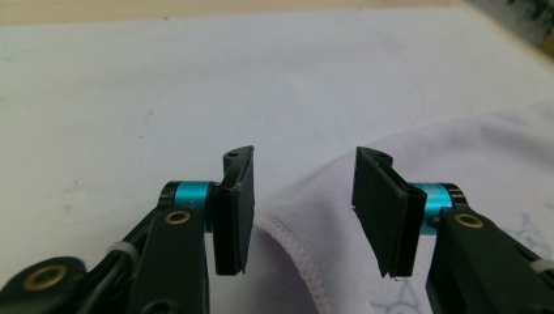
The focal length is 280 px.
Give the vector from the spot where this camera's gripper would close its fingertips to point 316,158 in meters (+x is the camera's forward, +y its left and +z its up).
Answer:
(0.054, -0.014, 0.006)

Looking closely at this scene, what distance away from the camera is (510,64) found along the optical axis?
1.037ft

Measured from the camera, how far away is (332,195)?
0.14m

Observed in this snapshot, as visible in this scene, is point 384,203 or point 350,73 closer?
point 384,203

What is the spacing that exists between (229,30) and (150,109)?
102 mm

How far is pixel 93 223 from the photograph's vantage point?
0.12m

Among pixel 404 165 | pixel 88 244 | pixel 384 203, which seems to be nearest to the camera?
pixel 384 203

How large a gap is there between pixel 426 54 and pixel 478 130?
10.4 cm

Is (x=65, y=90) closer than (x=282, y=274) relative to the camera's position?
No

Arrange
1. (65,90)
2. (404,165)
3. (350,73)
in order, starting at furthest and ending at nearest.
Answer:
(350,73) → (404,165) → (65,90)

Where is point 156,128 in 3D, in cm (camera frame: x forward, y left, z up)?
(15.4, 6.6, 1.5)

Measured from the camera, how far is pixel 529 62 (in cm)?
33.3

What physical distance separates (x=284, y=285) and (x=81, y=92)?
5.83 inches

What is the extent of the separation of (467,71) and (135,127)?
11.92 inches

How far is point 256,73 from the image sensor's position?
7.90 inches

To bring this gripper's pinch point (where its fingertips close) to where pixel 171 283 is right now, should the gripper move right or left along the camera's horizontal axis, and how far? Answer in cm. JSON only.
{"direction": "left", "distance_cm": 2.8}

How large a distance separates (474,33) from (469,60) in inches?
3.24

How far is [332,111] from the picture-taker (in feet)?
0.64

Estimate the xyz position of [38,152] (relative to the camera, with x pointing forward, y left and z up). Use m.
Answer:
(0.131, 0.111, 0.002)

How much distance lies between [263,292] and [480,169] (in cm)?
17.5

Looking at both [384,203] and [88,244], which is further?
[88,244]

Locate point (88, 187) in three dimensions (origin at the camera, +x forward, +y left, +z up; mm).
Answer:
(127, 85, -14)

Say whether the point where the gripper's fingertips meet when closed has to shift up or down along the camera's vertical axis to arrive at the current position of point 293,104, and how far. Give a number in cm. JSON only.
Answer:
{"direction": "up", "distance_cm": 4.3}

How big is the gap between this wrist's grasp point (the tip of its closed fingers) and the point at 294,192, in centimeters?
3.7

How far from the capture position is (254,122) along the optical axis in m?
0.17

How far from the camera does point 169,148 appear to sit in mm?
149

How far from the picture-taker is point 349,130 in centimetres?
18.9
